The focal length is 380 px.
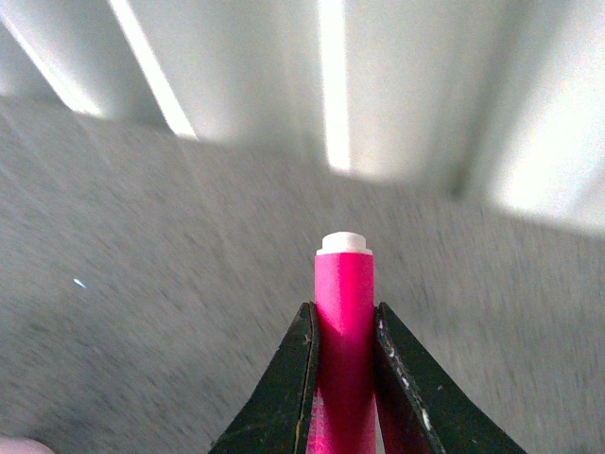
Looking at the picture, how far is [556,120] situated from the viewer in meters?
0.224

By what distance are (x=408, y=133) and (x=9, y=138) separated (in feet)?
1.395

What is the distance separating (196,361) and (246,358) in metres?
0.032

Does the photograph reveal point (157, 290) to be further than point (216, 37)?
No

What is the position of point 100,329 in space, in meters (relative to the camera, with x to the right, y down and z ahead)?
(-0.138, 0.067, 0.256)

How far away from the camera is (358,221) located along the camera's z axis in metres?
0.280

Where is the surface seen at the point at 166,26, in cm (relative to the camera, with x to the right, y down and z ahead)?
(-10.0, -15.1, 27.6)

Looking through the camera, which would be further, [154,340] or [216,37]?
[216,37]

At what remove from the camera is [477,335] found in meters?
0.219

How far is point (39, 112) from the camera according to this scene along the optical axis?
0.438 metres

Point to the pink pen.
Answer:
(345,313)

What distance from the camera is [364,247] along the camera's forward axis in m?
0.101

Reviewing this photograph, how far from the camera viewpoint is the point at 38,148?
0.398 m

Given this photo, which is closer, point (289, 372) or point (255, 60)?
point (289, 372)

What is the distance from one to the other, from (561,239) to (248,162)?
248 millimetres

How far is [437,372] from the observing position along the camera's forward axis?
0.073m

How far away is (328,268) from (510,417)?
0.538ft

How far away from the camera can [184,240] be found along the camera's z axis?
0.292 metres
